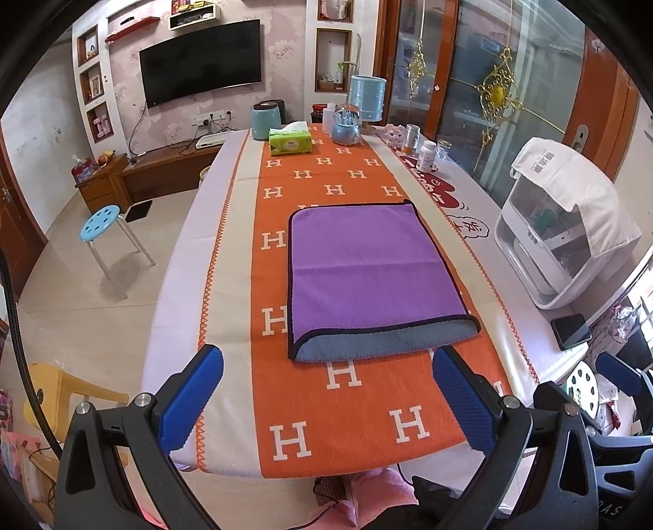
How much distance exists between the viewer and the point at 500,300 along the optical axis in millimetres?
397

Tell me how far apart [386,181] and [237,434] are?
663 mm

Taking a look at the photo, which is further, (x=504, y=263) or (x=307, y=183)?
(x=307, y=183)

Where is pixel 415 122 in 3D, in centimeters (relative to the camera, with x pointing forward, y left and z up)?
(114.5, -50.6, 86.2)

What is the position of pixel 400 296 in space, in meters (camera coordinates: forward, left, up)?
(0.392, -0.122, -0.032)

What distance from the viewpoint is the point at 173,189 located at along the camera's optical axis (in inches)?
74.70

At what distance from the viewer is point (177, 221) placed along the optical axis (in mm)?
1674

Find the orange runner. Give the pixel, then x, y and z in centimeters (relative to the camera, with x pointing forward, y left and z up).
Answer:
(347,416), at (27.5, -2.7, -17.4)

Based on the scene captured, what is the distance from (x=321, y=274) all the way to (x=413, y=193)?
0.376m

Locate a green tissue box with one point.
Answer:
(289, 140)

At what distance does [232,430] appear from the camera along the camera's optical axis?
253mm

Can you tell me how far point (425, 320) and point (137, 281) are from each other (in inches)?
65.69

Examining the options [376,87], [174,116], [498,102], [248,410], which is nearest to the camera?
[248,410]

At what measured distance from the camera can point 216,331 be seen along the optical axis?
341mm

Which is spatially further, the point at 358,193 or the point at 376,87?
the point at 376,87

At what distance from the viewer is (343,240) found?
0.469 meters

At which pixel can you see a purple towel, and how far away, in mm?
(363, 269), 426 mm

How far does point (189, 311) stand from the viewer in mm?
359

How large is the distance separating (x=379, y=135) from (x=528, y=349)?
0.928 meters

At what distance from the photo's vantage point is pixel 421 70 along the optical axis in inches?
36.03
